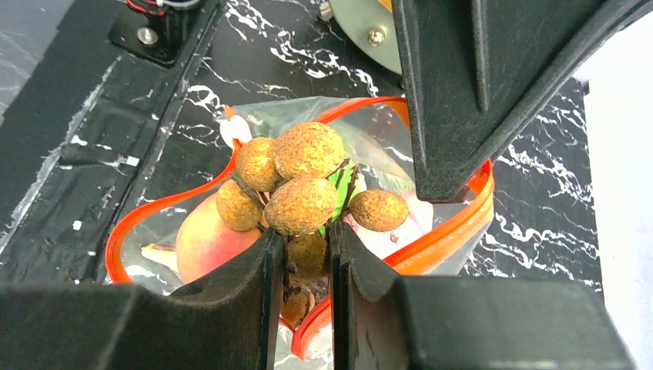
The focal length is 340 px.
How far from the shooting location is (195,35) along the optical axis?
1.292 feet

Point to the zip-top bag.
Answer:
(293, 115)

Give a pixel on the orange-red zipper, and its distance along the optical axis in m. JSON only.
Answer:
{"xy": [470, 214], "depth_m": 0.137}

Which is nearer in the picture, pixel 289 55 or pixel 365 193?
pixel 365 193

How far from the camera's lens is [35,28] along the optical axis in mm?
331

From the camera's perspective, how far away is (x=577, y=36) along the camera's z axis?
0.291 ft

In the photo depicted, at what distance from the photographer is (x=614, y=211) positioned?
0.599 metres

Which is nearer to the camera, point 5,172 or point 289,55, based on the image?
point 5,172

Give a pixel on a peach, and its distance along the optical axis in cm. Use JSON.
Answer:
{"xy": [202, 235], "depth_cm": 16.8}

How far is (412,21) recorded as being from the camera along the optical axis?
107mm

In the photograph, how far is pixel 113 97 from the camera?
0.342 metres

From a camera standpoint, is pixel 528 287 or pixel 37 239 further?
pixel 37 239

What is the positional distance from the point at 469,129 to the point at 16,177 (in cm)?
36.7

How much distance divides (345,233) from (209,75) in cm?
33.6

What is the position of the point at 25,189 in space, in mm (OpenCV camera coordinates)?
(-265, 1, 290)

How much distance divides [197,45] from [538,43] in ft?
1.267

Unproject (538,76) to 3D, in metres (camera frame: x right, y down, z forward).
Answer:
(0.063, -0.033, 0.098)

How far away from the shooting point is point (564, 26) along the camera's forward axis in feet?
0.307

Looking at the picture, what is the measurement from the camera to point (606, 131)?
0.657 m

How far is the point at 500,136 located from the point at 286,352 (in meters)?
0.306
